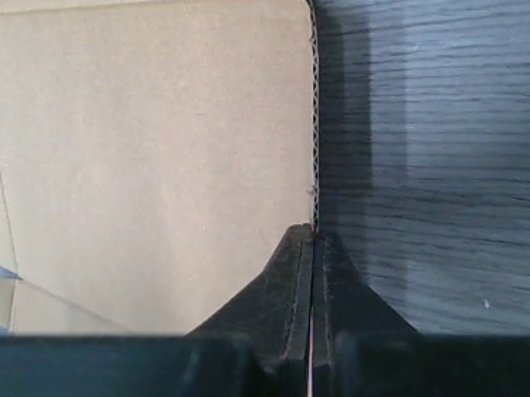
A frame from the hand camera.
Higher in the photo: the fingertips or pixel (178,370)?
The fingertips
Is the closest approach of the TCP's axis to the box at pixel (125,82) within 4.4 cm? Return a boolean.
False
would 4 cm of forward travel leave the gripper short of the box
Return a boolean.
True
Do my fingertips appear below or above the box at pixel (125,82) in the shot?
Below
